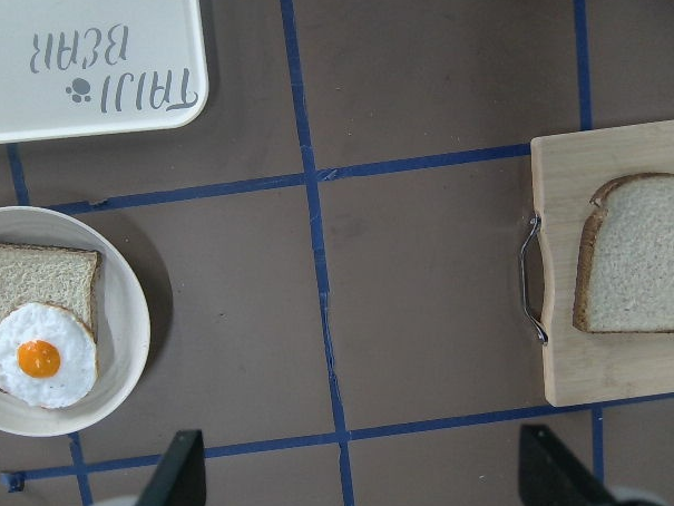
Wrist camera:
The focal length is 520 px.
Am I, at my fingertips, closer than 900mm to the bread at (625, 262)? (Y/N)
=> Y
